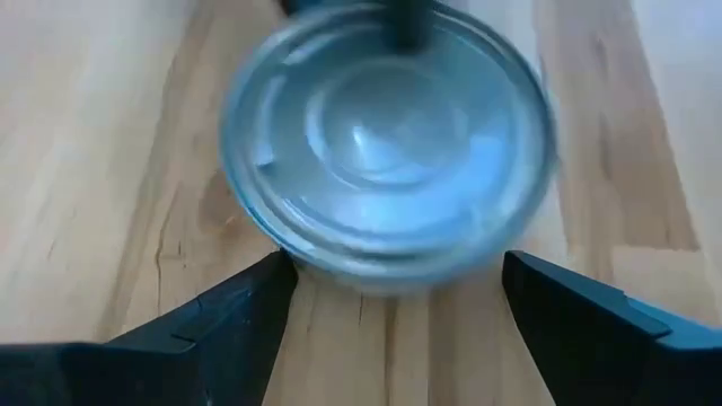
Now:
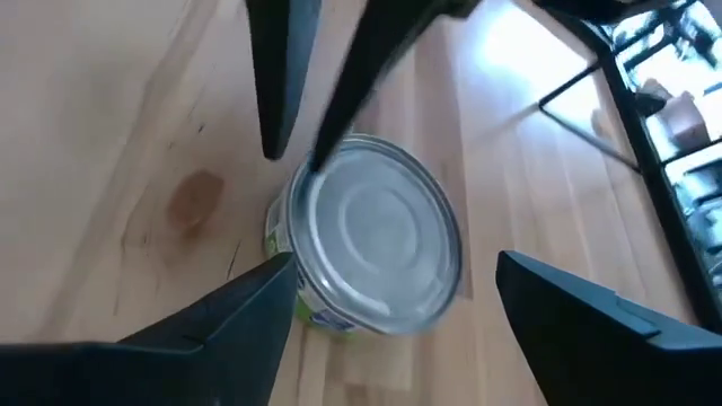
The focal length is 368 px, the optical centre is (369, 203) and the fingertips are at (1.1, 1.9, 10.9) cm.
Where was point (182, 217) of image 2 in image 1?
[214, 220]
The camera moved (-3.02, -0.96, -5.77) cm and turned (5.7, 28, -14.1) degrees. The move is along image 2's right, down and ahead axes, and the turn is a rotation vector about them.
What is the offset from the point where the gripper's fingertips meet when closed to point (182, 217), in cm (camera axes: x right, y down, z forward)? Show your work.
In image 1: (214, 220)
Lens distortion: small
Corrected for the turn = (214, 220) rotated by (-5.7, -28, 14.1) degrees = (-88, 188)
Disparity in x = -88 - 182 = -270 px
Pixels from centre = -88 - 369 = -457 px
Depth = (focal length * move right - pixels from centre * move ahead) / disparity = (368 * (-3.02) - (-457) * (-5.77)) / (-270) = (-1111.36 - 2636.89) / (-270) = -3748.25 / (-270) = 13.9 cm
Right of the camera = (x - centre x) * depth / focal length = (182 - 369) * 13.9 / 368 = -7.1 cm
Down from the camera = (y - centre y) * depth / focal length = (217 - 203) * 13.9 / 368 = 0.5 cm
From the fingertips = (right, down, depth) - fingertips = (-7.1, 0.5, 13.9) - (1.1, 1.9, 10.9) = (-8.2, -1.4, 3.0) cm
Between the fingers? no
